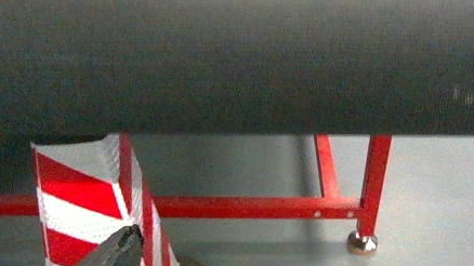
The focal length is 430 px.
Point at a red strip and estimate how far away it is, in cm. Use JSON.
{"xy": [89, 193], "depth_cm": 56.9}
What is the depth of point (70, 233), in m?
0.59
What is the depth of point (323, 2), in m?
0.20
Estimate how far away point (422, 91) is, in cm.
22.4
